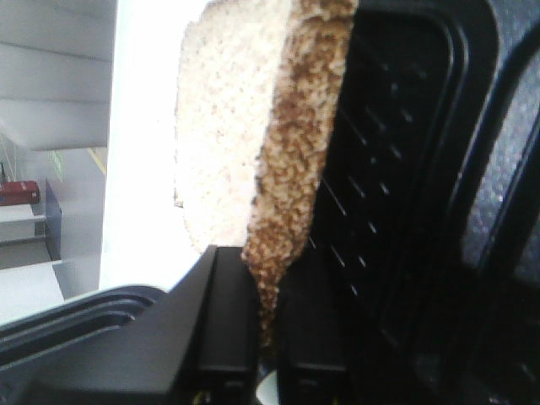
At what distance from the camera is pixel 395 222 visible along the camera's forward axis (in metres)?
0.124

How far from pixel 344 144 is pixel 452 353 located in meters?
0.069

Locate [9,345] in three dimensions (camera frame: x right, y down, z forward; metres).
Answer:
(-0.105, 0.065, 0.168)

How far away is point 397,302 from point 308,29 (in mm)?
83

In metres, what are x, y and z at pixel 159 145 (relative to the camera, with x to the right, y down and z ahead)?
(-0.108, -0.037, 0.405)

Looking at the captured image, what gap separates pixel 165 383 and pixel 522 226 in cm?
8.5

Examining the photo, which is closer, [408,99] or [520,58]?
[520,58]

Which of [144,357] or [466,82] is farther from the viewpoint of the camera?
[466,82]

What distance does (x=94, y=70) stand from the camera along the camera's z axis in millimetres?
1132

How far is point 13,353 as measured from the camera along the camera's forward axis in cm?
16.8

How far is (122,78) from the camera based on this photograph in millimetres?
481

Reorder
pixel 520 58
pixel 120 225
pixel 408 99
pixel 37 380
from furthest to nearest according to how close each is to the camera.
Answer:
pixel 120 225, pixel 408 99, pixel 520 58, pixel 37 380

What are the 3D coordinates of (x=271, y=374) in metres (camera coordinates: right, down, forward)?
(0.000, 0.063, 0.138)

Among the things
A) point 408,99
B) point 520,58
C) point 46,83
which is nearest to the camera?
point 520,58

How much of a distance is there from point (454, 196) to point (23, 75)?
1190 millimetres

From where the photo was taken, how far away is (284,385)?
7.8cm

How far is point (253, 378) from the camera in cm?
7.4

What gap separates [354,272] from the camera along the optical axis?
0.137 m

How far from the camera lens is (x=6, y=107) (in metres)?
1.036

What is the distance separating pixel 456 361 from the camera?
0.112 m

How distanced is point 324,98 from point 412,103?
0.037 meters

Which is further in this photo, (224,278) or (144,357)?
(224,278)
